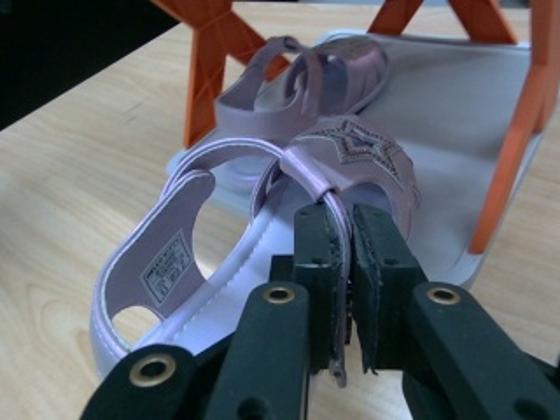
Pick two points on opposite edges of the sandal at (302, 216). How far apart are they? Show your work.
True size ≈ 12.6 cm
Edges: (98, 279), (416, 182)
Apparent size = sqrt((416 - 98)^2 + (279 - 182)^2) = 332 px
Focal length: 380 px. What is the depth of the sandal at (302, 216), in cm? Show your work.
Distance from the camera = focal length * true size / apparent size = 380 * 12.6 / 332 = 14.4 cm
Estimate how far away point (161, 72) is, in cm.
46.7
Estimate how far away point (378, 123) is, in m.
0.288
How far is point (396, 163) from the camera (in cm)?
15.8
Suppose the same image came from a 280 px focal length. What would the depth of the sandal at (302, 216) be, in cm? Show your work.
Distance from the camera = focal length * true size / apparent size = 280 * 12.6 / 332 = 10.6 cm
